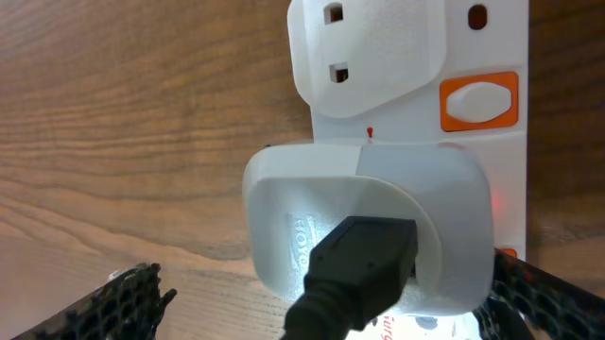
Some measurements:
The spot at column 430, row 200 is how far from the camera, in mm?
68 millimetres
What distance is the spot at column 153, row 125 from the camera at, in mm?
183 millimetres
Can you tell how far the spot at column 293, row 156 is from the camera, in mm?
84 millimetres
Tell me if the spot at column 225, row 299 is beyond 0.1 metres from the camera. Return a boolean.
true
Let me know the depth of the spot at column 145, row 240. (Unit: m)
0.209 metres
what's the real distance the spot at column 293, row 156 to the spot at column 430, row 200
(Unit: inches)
1.4 inches
